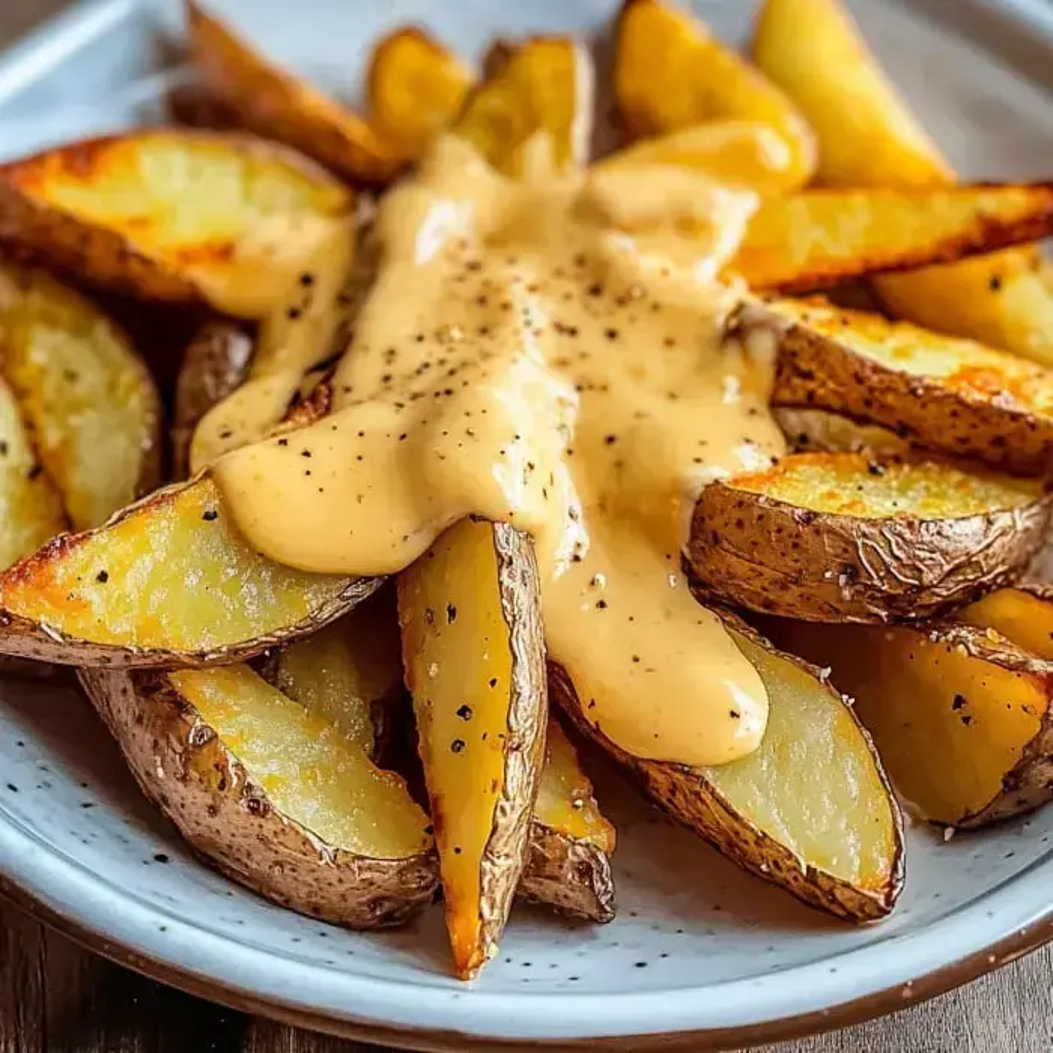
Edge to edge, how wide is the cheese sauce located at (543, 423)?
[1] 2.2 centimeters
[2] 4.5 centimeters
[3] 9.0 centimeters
3
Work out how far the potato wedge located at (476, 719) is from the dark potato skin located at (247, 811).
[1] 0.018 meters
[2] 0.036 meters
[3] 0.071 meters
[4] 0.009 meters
2
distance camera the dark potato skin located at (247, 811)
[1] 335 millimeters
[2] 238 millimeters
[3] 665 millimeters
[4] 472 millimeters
1
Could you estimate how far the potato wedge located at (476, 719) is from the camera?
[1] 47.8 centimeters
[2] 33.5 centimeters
2
